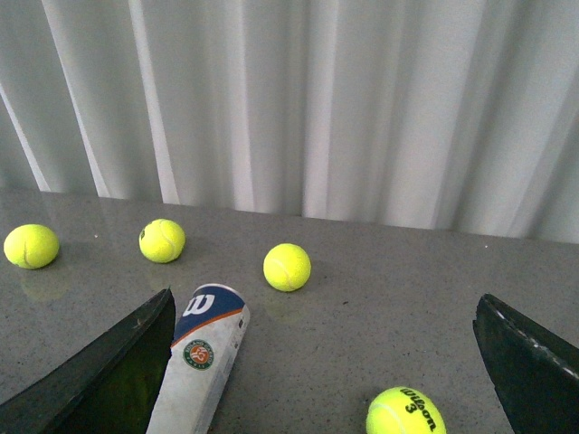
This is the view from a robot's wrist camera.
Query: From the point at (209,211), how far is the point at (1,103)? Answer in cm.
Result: 45.0 cm
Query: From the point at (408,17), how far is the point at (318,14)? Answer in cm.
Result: 13.1 cm
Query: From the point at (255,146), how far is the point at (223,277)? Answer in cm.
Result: 24.3 cm
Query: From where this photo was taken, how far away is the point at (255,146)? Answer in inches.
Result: 25.5 in
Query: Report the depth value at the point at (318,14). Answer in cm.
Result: 53.2 cm
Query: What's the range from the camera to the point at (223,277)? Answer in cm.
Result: 55.0 cm
